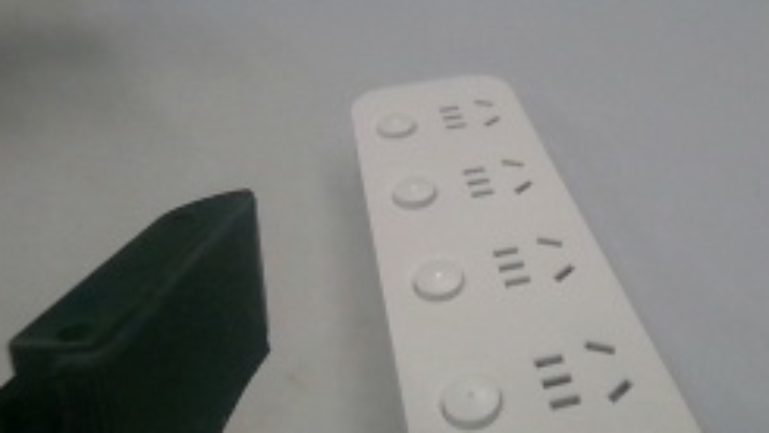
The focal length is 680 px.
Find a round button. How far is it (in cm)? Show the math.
Pixel: (472, 396)
Edges: (440, 403), (500, 403)
Size in pixels = 500 - 440 = 60 px
Real size ≈ 1.4 cm
Distance from the camera = focal length * real size / size in pixels = 680 * 1.4 / 60 = 15.9 cm
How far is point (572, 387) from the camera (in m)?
0.171
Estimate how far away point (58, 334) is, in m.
0.062
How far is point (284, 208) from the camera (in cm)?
27.8
